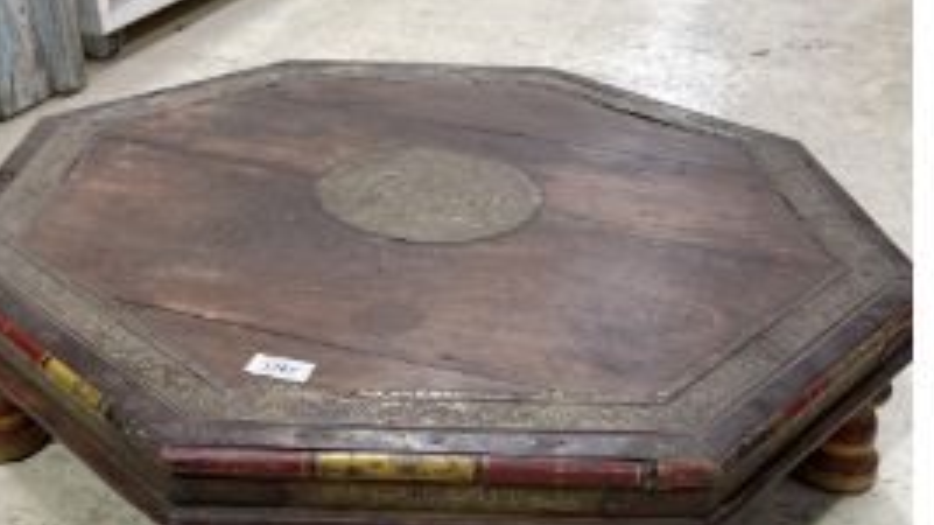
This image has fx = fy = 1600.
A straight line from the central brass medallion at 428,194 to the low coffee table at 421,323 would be 8.1 inches long.
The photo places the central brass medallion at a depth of 52.2 inches.
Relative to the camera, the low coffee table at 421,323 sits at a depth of 45.5 inches.
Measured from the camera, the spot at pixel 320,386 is 42.8 inches away.
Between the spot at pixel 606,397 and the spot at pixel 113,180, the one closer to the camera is the spot at pixel 606,397.
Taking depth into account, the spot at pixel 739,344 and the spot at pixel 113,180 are 21.2 inches apart.
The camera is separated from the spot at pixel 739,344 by 45.4 inches.
